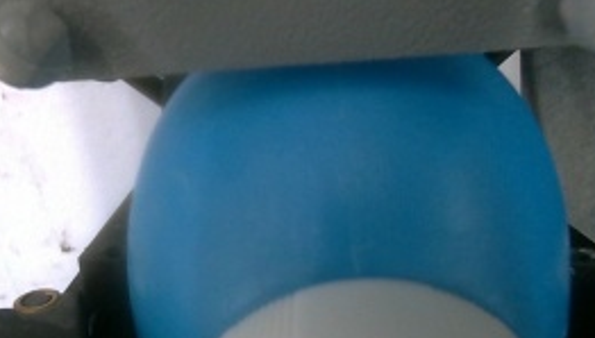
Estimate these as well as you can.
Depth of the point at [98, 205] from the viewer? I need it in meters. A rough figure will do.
0.27 m.
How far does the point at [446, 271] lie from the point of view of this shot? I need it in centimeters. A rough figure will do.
6 cm.
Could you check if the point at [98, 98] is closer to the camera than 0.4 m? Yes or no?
Yes.
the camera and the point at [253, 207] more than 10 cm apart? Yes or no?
No.
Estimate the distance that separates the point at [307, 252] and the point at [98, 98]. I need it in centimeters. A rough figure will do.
22 cm.
